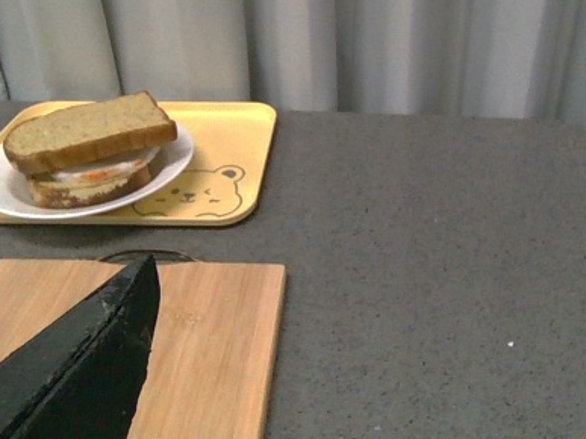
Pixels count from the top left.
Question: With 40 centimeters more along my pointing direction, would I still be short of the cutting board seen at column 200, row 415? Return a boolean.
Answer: False

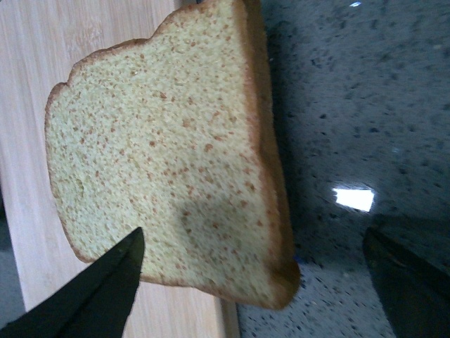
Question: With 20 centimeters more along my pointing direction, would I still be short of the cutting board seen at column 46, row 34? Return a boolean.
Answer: False

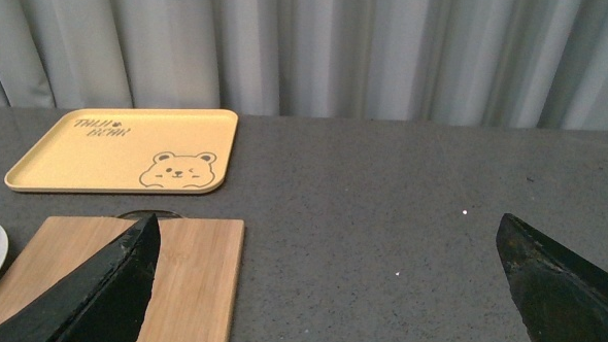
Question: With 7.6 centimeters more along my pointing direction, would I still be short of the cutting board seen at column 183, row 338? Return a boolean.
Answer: True

